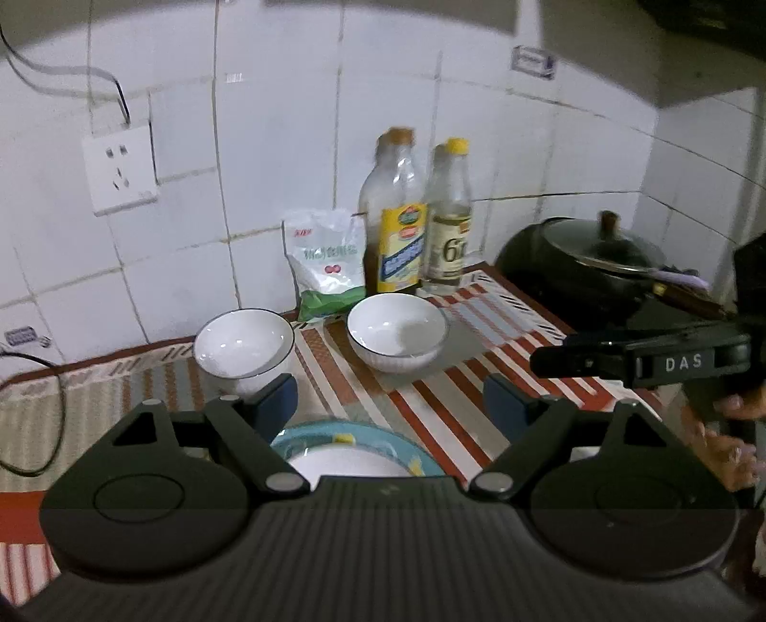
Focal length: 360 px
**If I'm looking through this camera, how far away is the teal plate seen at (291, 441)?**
29.2 centimetres, roughly.

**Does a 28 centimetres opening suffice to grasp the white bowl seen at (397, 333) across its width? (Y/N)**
Y

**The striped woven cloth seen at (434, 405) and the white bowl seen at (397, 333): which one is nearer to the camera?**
The striped woven cloth is closer.

